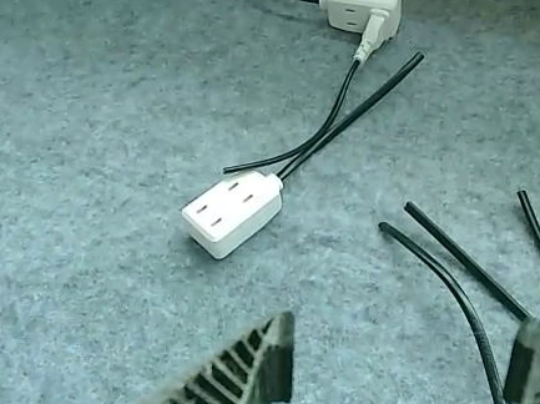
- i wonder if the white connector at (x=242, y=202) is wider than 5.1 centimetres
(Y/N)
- N.
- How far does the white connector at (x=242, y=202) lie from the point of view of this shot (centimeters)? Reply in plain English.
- The white connector at (x=242, y=202) sits 30.1 centimetres from the camera.
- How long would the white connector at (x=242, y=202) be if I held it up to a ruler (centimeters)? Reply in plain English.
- Along its longest axis, the white connector at (x=242, y=202) measures 5.6 centimetres.
